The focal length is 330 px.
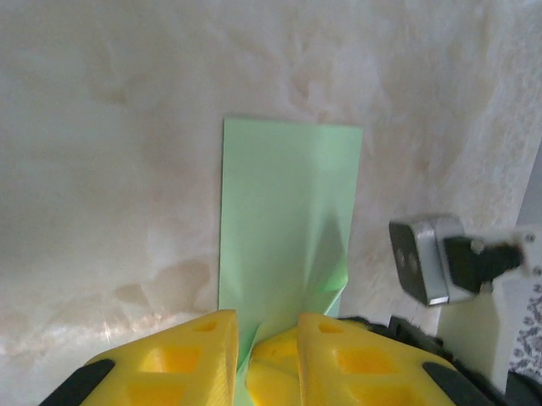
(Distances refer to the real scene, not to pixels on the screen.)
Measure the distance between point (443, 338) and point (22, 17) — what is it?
21.5cm

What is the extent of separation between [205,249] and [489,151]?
0.35m

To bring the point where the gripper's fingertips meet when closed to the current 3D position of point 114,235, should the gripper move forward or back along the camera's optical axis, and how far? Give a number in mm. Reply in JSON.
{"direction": "forward", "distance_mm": 22}

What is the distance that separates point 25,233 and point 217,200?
6.7cm

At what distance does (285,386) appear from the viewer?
144 mm

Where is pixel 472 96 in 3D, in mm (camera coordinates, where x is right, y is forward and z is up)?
(186, 296, 98)

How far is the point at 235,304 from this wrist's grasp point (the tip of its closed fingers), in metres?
0.07

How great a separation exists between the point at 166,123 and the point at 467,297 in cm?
14.9

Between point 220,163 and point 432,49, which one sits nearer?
point 220,163

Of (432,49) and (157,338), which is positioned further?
(432,49)

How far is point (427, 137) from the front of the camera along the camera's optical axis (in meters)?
0.26

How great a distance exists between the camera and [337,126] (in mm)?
181

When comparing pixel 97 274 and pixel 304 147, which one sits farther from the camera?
pixel 304 147

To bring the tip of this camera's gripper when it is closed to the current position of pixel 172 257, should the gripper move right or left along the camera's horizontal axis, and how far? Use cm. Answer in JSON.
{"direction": "left", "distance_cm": 3.8}

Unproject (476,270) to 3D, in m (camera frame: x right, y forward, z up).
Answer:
(0.091, 0.143, -0.028)

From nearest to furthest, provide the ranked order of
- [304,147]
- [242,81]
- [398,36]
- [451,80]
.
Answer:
[242,81] → [304,147] → [398,36] → [451,80]

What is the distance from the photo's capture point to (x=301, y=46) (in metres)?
0.15

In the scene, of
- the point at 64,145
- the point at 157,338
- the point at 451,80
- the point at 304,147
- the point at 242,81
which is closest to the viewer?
the point at 157,338

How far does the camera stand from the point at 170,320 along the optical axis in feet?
0.46

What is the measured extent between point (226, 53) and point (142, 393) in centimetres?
11.5

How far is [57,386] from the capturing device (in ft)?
0.37

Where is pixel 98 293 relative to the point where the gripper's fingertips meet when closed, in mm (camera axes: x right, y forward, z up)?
(-59, 23, 3)

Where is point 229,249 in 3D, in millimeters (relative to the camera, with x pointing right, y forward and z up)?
(-16, 151, -20)

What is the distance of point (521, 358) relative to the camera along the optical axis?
56.6 centimetres

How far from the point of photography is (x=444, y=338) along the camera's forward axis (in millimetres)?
172

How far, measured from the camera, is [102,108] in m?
0.10
